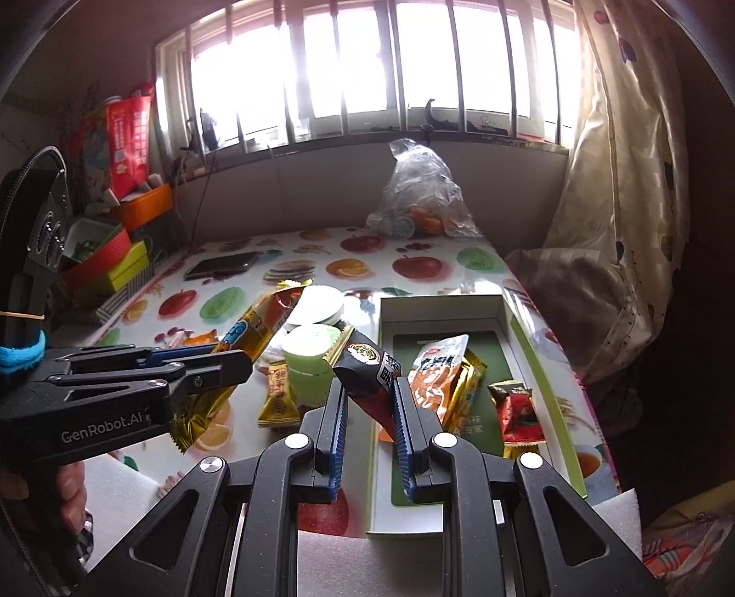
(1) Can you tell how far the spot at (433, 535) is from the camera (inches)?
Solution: About 5.1 in.
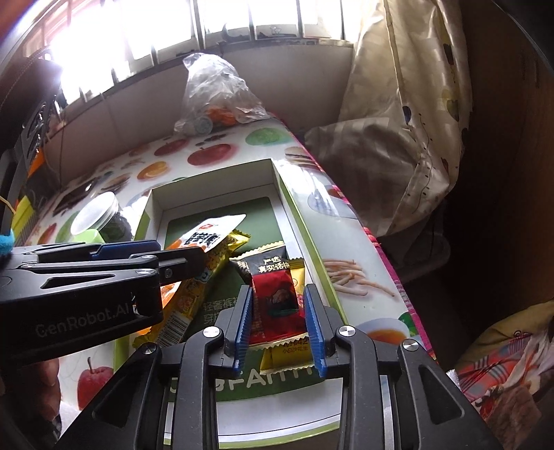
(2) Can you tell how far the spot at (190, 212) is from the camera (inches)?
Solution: About 9.1 in.
